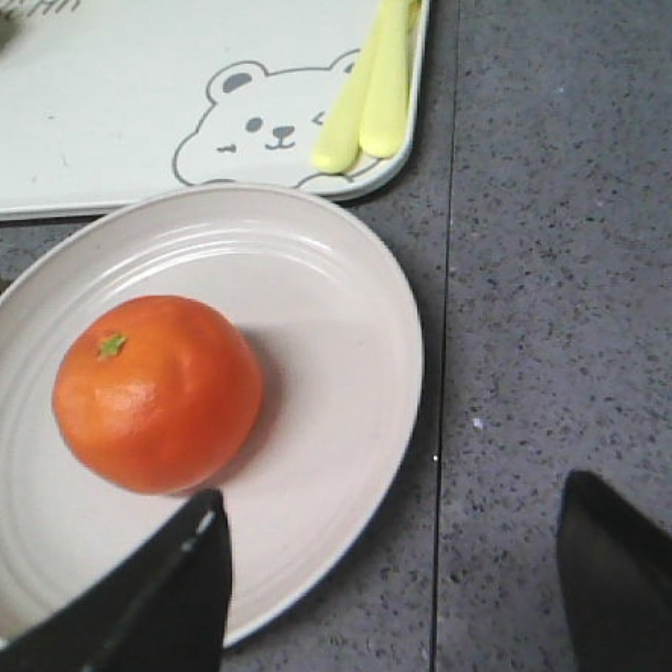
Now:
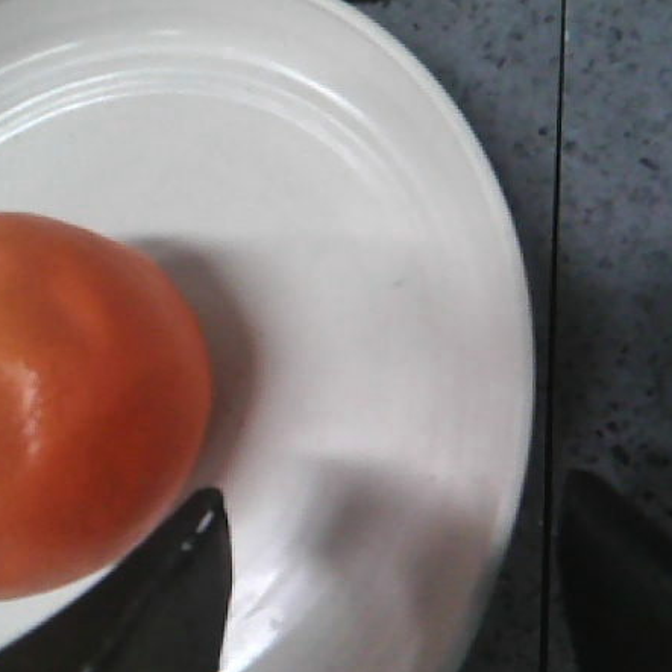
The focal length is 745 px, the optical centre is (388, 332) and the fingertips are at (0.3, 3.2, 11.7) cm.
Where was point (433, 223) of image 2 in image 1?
[378, 309]
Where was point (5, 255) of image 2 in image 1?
[173, 309]
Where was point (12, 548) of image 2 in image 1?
[171, 440]
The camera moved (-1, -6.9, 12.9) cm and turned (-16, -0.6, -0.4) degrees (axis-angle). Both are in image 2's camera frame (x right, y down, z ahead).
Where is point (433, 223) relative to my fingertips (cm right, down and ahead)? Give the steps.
Same point in image 1: (378, 309)
Lens distortion: small
Corrected for the turn = (378, 309) rotated by (16, 0.6, 0.4) degrees = (386, 93)
Parallax in y = 93 - 223 = -130 px
Pixels from centre = 93 - 332 = -239 px
Depth = (focal length × move down - pixels from centre × move ahead) / parallax = (745 × (-6.9) - (-239) × 12.9) / (-130) = (-5140.5 - (-3083.1)) / (-130) = -2057.4 / (-130) = 15.8 cm
Right of the camera = (x - centre x) × depth / focal length = (433 - 388) × 15.8 / 745 = 1.0 cm
Down from the camera = (y - centre y) × depth / focal length = (223 - 332) × 15.8 / 745 = -2.3 cm
From the fingertips = (right, down, depth) - fingertips = (1.0, -2.3, 15.8) - (0.3, 3.2, 11.7) = (0.7, -5.5, 4.1) cm
Between the fingers? no
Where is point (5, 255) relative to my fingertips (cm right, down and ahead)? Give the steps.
Same point in image 1: (173, 309)
Lens distortion: small
Corrected for the turn = (173, 309) rotated by (16, 0.6, 0.4) degrees = (172, 92)
Parallax in x = 172 - 5 = 167 px
Pixels from centre = 172 - 388 = -216 px
Depth = (focal length × move right - pixels from centre × move ahead) / parallax = (745 × (-1) - (-216) × 12.9) / 167 = (-745 - (-2786.4)) / 167 = 2041.4 / 167 = 12.2 cm
Right of the camera = (x - centre x) × depth / focal length = (5 - 388) × 12.2 / 745 = -6.3 cm
Down from the camera = (y - centre y) × depth / focal length = (255 - 332) × 12.2 / 745 = -1.3 cm
From the fingertips = (right, down, depth) - fingertips = (-6.3, -1.3, 12.2) - (0.3, 3.2, 11.7) = (-6.6, -4.5, 0.5) cm
Between the fingers? no
